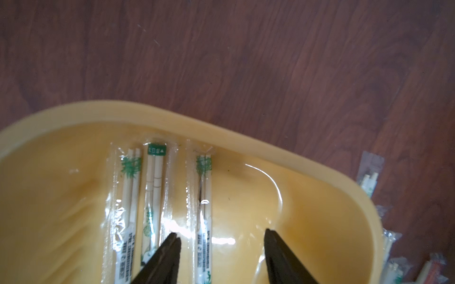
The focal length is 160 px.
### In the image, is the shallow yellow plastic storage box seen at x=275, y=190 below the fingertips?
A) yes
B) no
B

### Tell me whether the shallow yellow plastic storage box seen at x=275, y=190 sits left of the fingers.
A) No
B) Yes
A

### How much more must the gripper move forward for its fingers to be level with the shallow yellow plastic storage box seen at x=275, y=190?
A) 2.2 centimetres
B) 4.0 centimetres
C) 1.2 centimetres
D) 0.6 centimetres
B

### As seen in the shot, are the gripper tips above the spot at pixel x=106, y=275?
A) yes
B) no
A

